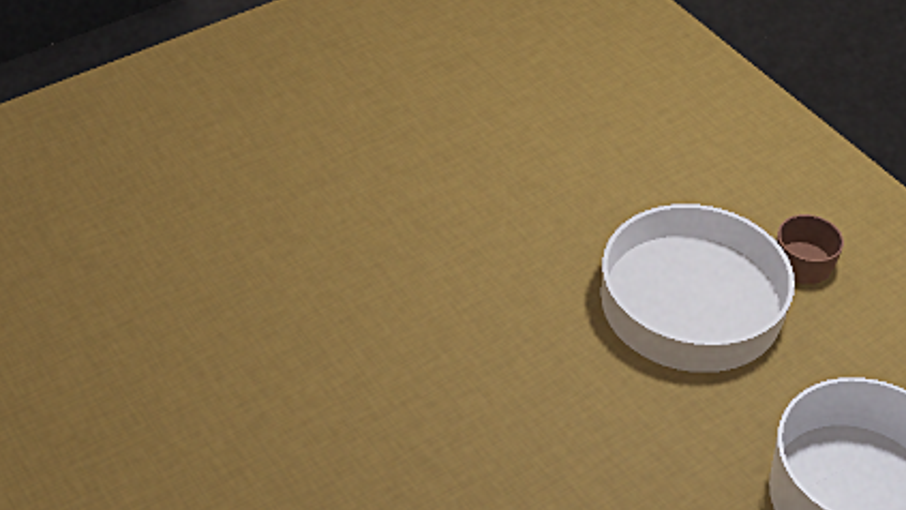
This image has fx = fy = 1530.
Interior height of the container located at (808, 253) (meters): 0.027
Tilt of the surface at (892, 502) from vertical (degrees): 90
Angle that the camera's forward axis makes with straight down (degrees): 43
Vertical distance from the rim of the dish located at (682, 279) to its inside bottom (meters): 0.030
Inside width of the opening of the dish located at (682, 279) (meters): 0.135
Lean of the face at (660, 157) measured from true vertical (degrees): 90
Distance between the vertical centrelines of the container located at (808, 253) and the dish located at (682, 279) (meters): 0.101
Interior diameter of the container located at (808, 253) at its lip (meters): 0.046
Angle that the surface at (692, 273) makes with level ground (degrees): 0
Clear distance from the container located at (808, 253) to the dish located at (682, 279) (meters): 0.006
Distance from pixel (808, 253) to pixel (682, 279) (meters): 0.107
